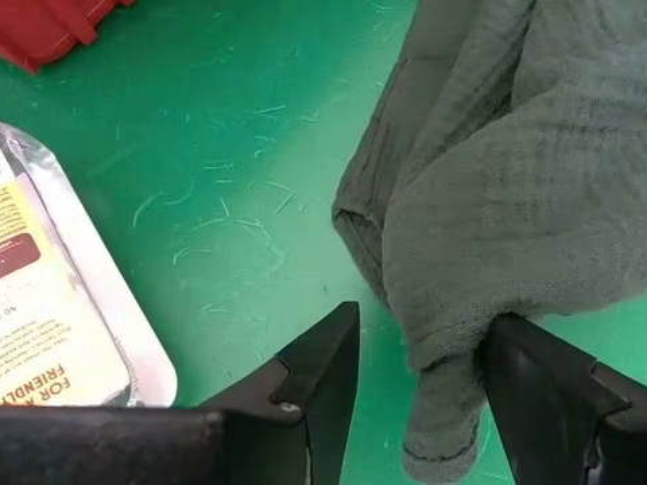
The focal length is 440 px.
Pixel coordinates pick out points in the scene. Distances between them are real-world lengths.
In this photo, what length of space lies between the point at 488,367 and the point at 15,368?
0.148m

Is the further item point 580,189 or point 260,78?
point 260,78

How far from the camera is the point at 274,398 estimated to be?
0.062m

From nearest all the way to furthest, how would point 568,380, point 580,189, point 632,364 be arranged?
point 568,380 < point 580,189 < point 632,364

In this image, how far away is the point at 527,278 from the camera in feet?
0.310

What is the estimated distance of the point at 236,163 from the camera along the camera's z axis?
231 mm

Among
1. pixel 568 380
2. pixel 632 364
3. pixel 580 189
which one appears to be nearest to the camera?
pixel 568 380

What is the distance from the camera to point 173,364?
0.677 ft

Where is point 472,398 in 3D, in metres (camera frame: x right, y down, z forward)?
(0.036, 0.038, 0.103)

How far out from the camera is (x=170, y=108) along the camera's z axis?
0.241 meters

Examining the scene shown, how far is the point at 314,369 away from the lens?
0.229 ft

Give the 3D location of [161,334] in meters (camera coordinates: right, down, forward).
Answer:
(-0.075, 0.043, 0.211)

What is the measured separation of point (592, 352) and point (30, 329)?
9.08 inches

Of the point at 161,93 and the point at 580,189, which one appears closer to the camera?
the point at 580,189

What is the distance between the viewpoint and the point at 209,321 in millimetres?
211

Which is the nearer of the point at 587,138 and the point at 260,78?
the point at 587,138

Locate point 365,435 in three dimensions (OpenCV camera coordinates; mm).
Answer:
(19, 86, 193)

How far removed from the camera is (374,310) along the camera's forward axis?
0.207 meters

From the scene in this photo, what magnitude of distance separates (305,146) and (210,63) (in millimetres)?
73

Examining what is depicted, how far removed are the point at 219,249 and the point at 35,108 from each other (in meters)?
0.128

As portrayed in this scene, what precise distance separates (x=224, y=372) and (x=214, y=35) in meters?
0.182

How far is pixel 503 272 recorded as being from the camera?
0.096 m

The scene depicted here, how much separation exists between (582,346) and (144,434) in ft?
0.699
